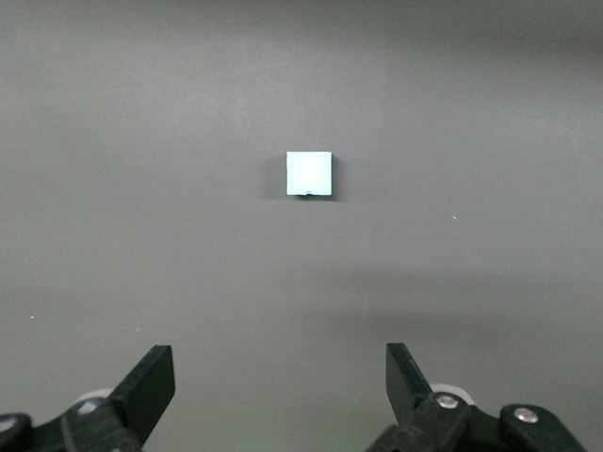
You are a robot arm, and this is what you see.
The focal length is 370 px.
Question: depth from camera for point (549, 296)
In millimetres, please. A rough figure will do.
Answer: around 569 mm

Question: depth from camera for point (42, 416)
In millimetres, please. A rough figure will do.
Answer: around 647 mm

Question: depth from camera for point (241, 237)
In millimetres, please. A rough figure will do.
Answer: around 579 mm

